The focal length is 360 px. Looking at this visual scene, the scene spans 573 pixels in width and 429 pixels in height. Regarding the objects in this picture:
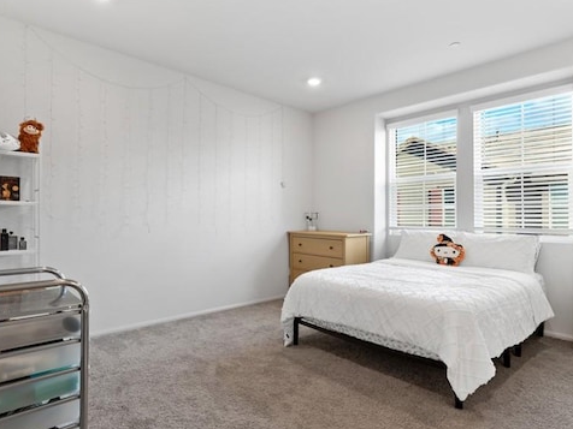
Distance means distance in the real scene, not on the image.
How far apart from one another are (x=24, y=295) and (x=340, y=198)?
4.05 metres

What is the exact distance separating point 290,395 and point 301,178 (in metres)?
3.36

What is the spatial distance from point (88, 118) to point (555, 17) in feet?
12.5

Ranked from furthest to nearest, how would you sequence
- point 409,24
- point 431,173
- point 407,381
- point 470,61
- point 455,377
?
point 431,173 > point 470,61 > point 409,24 > point 407,381 > point 455,377

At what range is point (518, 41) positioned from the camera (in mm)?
3032

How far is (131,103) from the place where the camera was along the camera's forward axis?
136 inches

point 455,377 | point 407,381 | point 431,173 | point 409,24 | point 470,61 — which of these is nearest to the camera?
point 455,377

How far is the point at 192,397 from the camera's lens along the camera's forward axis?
2132 millimetres

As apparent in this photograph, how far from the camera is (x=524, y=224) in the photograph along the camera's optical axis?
137 inches

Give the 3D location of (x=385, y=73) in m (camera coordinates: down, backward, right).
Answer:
(-1.46, -3.77, 1.03)

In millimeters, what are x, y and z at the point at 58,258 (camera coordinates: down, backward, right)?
(370, -3022, -1886)

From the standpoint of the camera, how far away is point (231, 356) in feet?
9.03

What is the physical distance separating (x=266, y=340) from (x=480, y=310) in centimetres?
174

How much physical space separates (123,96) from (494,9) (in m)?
3.12

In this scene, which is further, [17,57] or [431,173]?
[431,173]

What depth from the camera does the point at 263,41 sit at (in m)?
3.12

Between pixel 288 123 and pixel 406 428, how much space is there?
3.92m

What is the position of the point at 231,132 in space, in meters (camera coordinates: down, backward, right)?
(-0.95, -4.25, -0.64)

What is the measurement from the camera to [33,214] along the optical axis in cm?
288

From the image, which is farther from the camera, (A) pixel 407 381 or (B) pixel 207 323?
(B) pixel 207 323

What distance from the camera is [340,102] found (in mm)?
4762

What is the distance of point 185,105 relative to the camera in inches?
151

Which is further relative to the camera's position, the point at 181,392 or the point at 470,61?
the point at 470,61
